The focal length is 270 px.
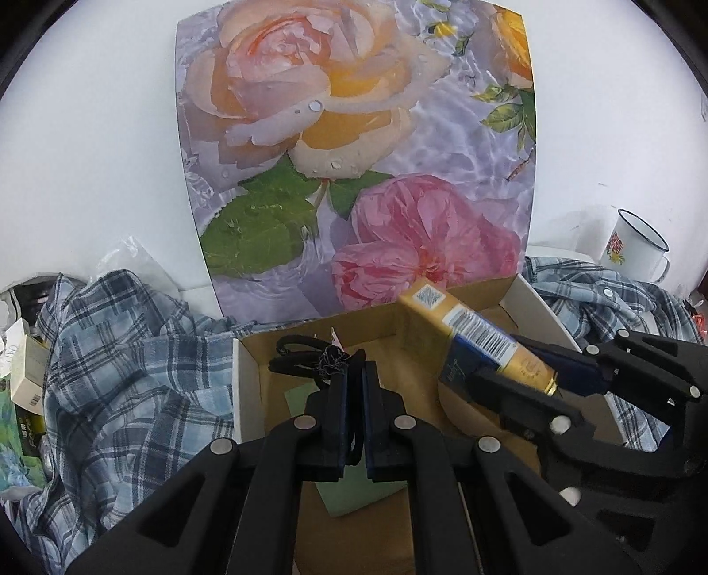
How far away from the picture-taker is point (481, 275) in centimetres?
23.6

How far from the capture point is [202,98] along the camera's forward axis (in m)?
0.140

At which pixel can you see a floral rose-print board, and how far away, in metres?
(354, 155), 0.177 metres

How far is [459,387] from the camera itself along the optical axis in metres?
0.123

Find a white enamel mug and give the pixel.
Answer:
(637, 246)

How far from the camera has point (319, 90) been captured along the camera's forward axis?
150 mm

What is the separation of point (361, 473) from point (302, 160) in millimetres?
215

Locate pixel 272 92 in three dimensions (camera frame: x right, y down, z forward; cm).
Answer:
(-5.7, -14.7, 14.7)

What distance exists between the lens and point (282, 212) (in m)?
0.196

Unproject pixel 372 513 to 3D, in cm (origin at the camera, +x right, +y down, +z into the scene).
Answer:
(1.2, 13.3, 12.7)

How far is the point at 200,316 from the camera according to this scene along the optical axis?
24.5 cm

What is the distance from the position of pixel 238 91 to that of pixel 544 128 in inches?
12.44

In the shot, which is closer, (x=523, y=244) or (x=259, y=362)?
(x=259, y=362)

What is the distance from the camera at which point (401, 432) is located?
7.5 centimetres

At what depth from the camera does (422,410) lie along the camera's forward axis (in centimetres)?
17.5

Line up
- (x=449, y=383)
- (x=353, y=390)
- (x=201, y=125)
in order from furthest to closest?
(x=201, y=125) > (x=449, y=383) > (x=353, y=390)

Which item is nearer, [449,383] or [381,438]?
[381,438]

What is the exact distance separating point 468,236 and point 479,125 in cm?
9.7

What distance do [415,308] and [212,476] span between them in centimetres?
10.4
